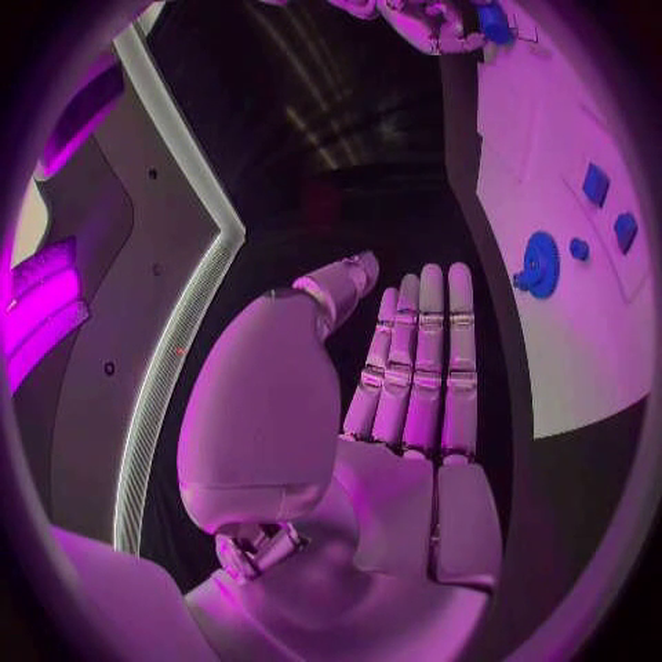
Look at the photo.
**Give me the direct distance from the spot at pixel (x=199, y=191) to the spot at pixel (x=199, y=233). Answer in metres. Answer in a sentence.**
The straight-line distance between the spot at pixel (x=199, y=191) and the spot at pixel (x=199, y=233) is 0.358 m.

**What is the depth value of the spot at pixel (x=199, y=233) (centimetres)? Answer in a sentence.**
In camera coordinates, the spot at pixel (x=199, y=233) has a depth of 146.9 cm.

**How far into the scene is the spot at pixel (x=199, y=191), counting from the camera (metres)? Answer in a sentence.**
Measured from the camera, the spot at pixel (x=199, y=191) is 1.372 m away.

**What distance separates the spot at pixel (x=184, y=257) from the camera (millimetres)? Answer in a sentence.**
Looking through the camera, the spot at pixel (x=184, y=257) is about 1358 mm away.

